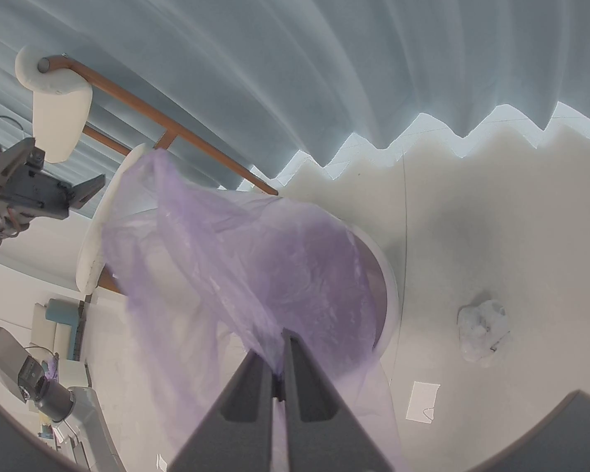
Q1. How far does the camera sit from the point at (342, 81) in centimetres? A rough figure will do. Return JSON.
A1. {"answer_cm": 36}

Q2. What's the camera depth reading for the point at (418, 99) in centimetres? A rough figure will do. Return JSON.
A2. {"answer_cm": 41}

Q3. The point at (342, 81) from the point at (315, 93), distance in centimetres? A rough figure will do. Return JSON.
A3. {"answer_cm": 9}

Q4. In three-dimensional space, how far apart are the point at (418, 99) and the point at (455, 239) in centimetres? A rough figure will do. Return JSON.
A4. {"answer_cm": 33}

